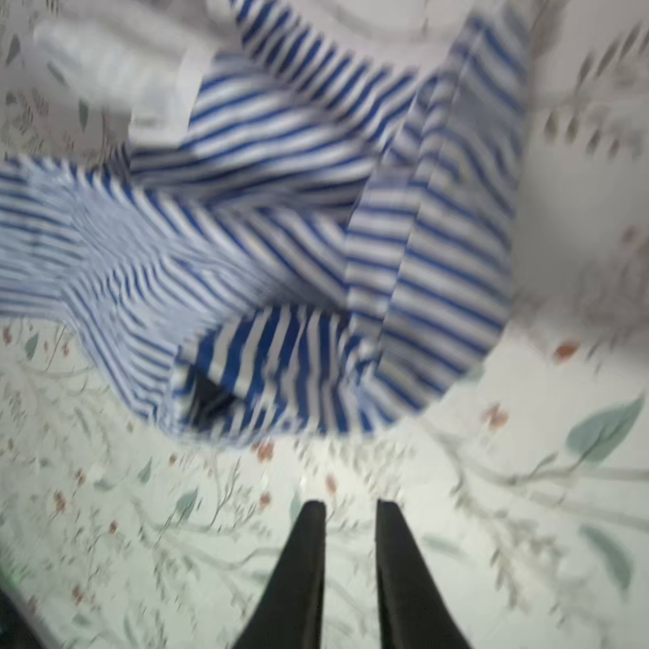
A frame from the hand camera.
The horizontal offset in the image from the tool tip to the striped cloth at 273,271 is 3.5 centimeters to the left.
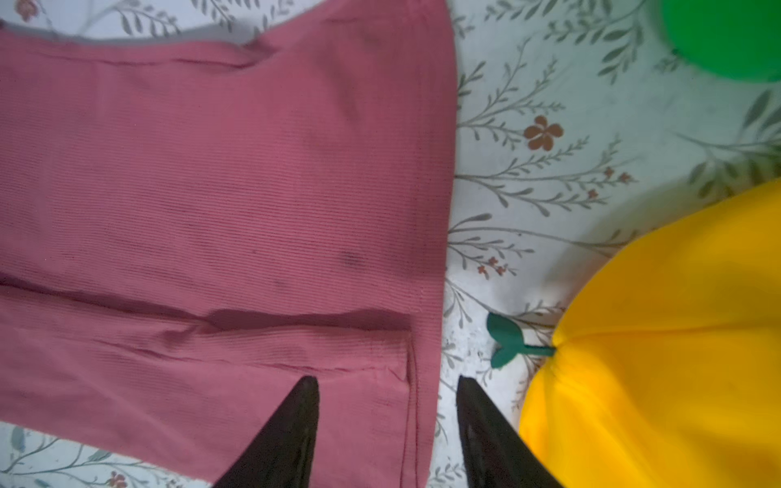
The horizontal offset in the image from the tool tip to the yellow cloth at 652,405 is 9.2 centimeters to the right.
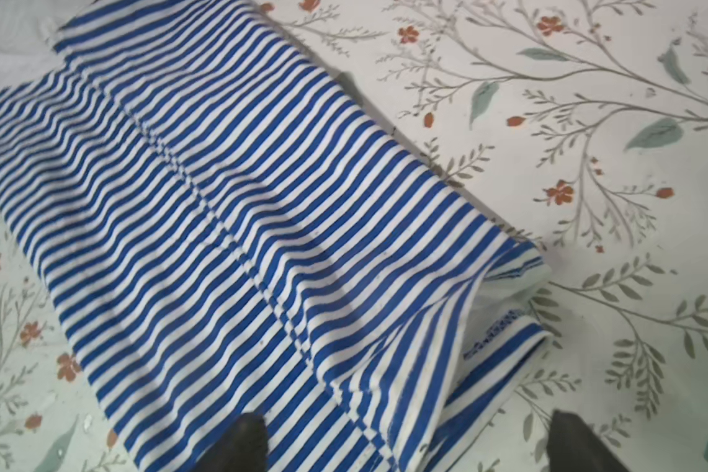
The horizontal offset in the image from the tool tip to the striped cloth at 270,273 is 7.4 centimeters to the left.
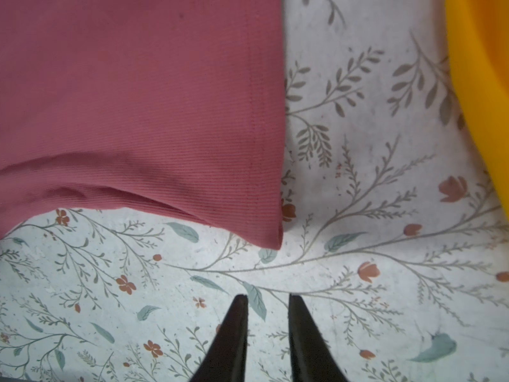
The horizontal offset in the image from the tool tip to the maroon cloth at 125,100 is 7.8 centimeters to the left.
